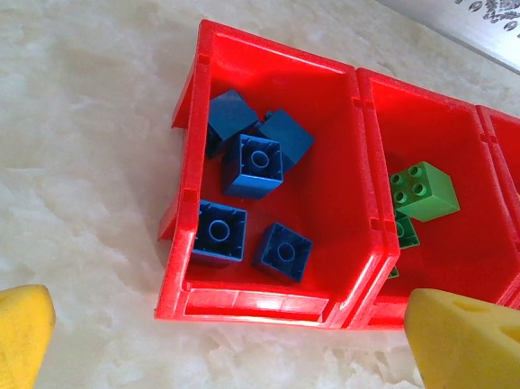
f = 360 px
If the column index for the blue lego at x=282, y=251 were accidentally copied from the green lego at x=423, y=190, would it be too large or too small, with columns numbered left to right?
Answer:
too large
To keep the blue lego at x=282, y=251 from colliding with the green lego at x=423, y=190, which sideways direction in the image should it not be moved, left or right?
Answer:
right
